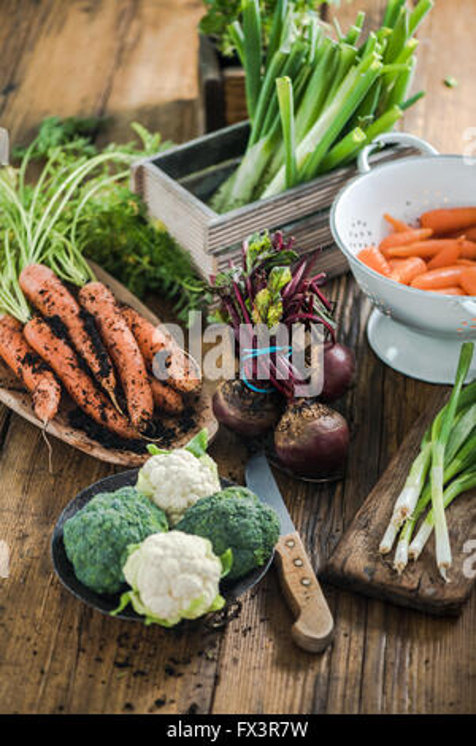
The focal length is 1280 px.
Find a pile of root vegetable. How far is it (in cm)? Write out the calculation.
Location: (281, 378)
Edge pixels: (256, 235), (307, 476)
Apparent size = sqrt((307 - 256)^2 + (476 - 235)^2) = 246 px
True size: about 23.3 cm
Depth = focal length * true size / apparent size = 1280 * 23.3 / 246 = 121.2 cm
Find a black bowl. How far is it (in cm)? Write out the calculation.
Location: (113, 600)
Edge pixels: (53, 534), (249, 588)
Apparent size = sqrt((249 - 53)^2 + (588 - 534)^2) = 203 px
True size: about 16.8 cm
Depth = focal length * true size / apparent size = 1280 * 16.8 / 203 = 105.9 cm
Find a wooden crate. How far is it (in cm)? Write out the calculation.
Location: (227, 230)
Edge pixels: (132, 183), (408, 154)
Apparent size = sqrt((408 - 132)^2 + (183 - 154)^2) = 278 px
True size: about 30.0 cm
Depth = focal length * true size / apparent size = 1280 * 30.0 / 278 = 138.1 cm
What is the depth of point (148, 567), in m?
1.011
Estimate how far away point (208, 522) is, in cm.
105.2
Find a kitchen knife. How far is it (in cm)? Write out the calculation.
Location: (292, 565)
Edge pixels: (256, 454), (322, 649)
Apparent size = sqrt((322 - 256)^2 + (649 - 454)^2) = 206 px
True size: about 17.3 cm
Depth = focal length * true size / apparent size = 1280 * 17.3 / 206 = 107.5 cm
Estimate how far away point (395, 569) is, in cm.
108.7
